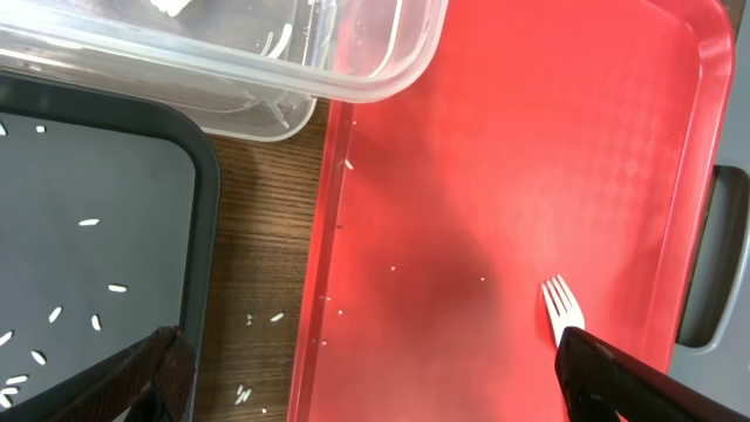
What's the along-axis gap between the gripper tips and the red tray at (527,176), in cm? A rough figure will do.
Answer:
15 cm from the fingertips.
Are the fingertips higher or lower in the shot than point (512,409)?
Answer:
In the shot, the fingertips appear higher than point (512,409).
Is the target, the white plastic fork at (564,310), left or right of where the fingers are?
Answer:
Confirmed: right.
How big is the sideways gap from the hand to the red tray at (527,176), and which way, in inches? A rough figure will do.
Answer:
Approximately 4 in right.
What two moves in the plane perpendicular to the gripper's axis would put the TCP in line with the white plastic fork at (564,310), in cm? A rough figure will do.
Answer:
You'd move 13 cm right and 10 cm down.
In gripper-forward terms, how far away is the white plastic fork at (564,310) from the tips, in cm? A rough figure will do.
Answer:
Roughly 13 cm.
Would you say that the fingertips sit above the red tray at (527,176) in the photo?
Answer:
No.
